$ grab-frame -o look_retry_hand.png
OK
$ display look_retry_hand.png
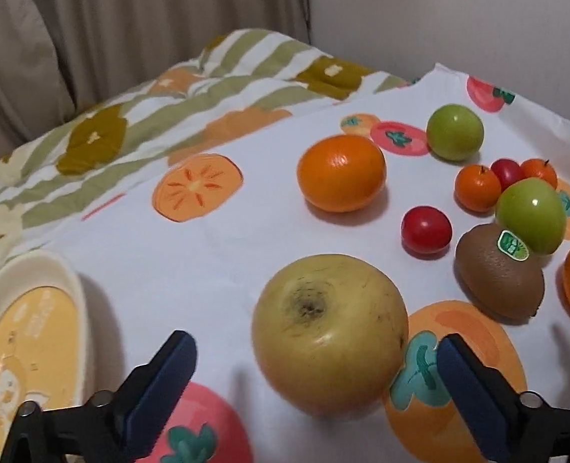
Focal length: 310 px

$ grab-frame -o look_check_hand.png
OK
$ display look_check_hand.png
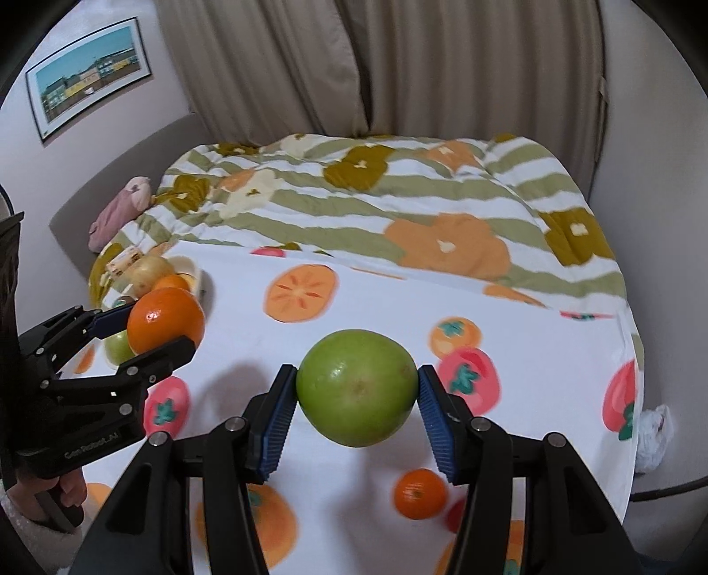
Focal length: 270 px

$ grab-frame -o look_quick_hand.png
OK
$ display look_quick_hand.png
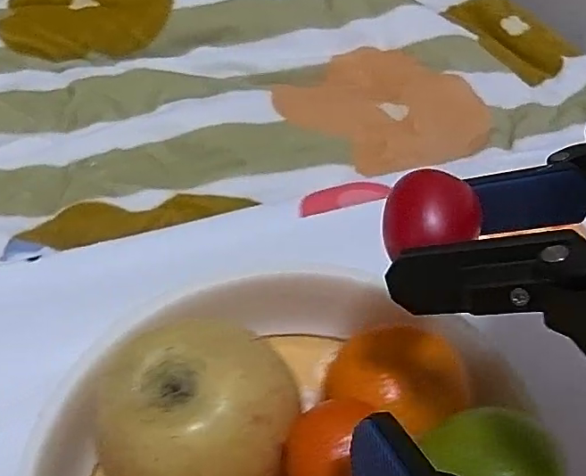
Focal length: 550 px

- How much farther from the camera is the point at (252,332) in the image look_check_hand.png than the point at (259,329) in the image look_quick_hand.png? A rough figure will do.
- 48 millimeters
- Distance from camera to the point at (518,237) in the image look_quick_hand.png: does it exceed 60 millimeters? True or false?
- True
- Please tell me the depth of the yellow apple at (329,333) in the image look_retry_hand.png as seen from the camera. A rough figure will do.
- 102 millimeters
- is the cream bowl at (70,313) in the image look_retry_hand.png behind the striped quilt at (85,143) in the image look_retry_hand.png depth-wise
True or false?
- False
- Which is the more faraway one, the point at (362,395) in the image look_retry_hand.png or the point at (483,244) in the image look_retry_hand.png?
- The point at (483,244) in the image look_retry_hand.png
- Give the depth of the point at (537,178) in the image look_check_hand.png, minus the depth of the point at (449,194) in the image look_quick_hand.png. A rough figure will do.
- 468 millimeters
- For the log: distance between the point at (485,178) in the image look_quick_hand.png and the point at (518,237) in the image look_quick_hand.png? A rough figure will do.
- 50 millimeters
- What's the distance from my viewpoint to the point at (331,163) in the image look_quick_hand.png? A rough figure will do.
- 575 millimeters
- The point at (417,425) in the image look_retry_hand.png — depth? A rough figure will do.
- 118 millimeters
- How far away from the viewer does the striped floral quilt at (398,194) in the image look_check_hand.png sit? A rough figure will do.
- 682 millimeters
